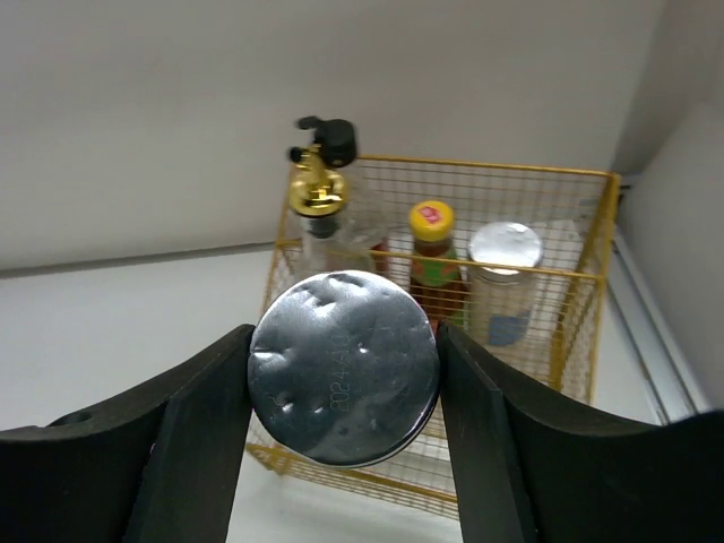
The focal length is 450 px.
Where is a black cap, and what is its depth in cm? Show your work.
Pixel: (335, 138)
Edges: (320, 119), (351, 161)
Size in pixels = sqrt((351 - 320)^2 + (161 - 119)^2) = 52 px
Real size: about 3.6 cm
Depth = focal length * real size / size in pixels = 450 * 3.6 / 52 = 31.2 cm
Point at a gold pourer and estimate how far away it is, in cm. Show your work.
Pixel: (318, 189)
Edges: (318, 145), (318, 216)
Size in pixels = 216 - 145 = 71 px
Real size: about 3.9 cm
Depth = focal length * real size / size in pixels = 450 * 3.9 / 71 = 24.7 cm
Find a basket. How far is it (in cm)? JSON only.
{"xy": [567, 204], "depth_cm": 63.4}
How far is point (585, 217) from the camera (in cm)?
62.1
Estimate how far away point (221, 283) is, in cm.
62.1
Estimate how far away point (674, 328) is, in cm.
50.9
